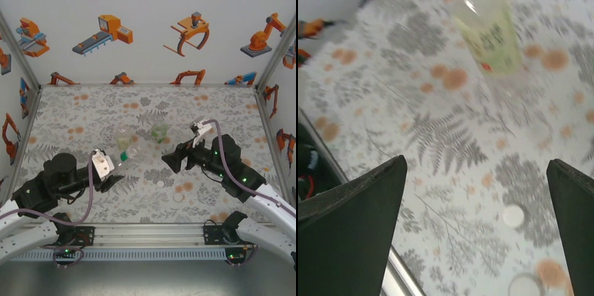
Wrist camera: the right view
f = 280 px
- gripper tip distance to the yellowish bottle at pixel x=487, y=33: 19.8 centimeters.
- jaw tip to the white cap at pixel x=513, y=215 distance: 23.7 centimeters.
